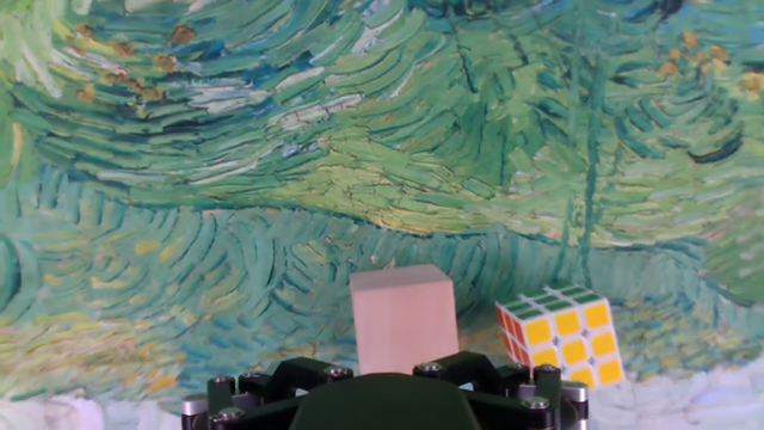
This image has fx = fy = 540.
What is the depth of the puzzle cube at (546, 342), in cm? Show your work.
Actual span ≈ 6.9 cm
Edges: (508, 351), (612, 327)
Apparent span = sqrt((612 - 508)^2 + (351 - 327)^2) = 107 px
Depth = focal length * actual span / apparent span = 540 * 6.9 / 107 = 34.8 cm
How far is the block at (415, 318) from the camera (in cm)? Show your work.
Actual span ≈ 6.0 cm
Edges: (354, 326), (455, 314)
Apparent span = sqrt((455 - 354)^2 + (326 - 314)^2) = 102 px
Depth = focal length * actual span / apparent span = 540 * 6.0 / 102 = 31.8 cm
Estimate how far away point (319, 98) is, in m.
0.352
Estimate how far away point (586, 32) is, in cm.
36.5
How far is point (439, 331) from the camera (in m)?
0.317
